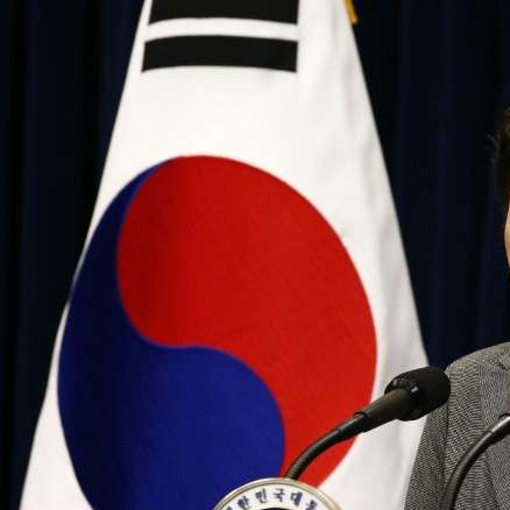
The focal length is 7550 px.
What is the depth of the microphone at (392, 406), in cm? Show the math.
Opposite edges: (286, 471), (450, 388)
Actual size across the line of sight ≈ 15.9 cm
Apparent size = √((450 - 286)² + (471 - 388)²) = 184 px
Distance from the camera = focal length × actual size / apparent size = 7550 × 15.9 / 184 = 652.4 cm
